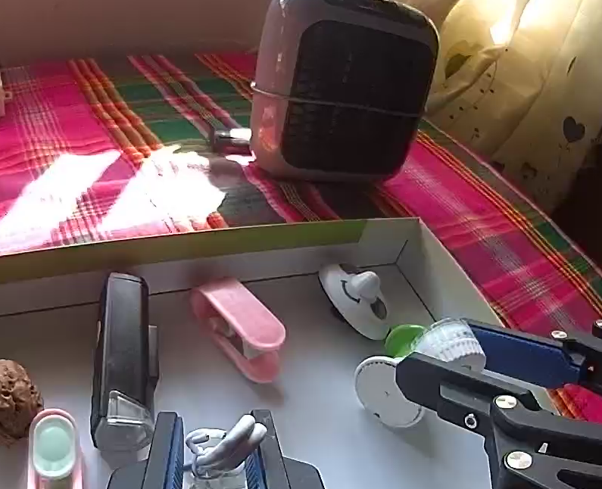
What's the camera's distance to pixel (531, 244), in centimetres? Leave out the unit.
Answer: 36.0
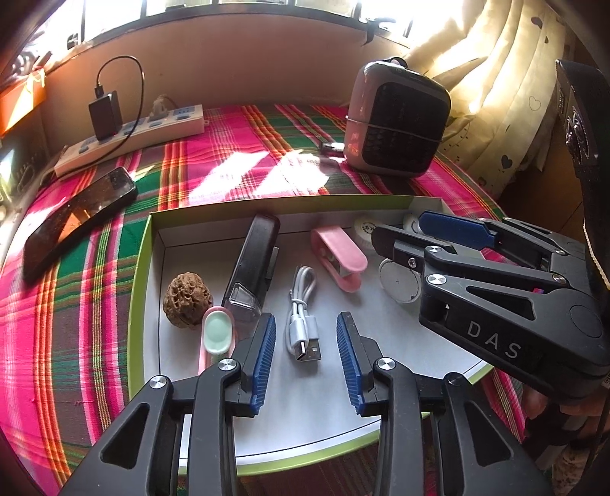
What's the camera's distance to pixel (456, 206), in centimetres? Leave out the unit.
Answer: 25.5
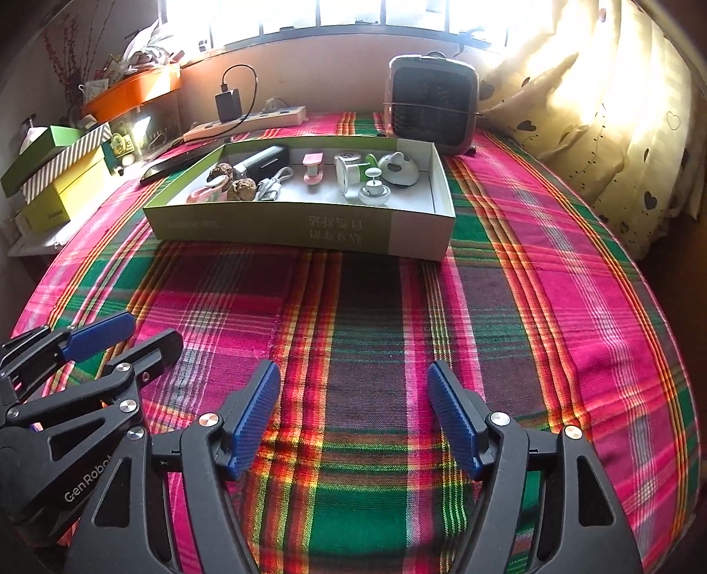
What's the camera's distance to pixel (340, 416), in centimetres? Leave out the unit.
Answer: 11.0
